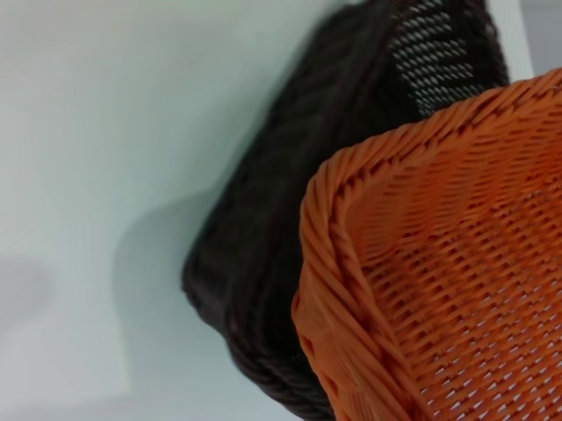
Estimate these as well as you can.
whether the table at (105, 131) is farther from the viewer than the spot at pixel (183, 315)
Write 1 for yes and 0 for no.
0
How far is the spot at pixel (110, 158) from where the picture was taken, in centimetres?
29 centimetres from the camera.
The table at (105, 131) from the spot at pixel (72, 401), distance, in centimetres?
approx 15 centimetres
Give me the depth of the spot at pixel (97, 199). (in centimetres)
I'd estimate 28 centimetres.
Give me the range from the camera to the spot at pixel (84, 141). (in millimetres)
About 274 millimetres from the camera.
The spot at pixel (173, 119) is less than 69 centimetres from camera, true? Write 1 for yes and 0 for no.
1
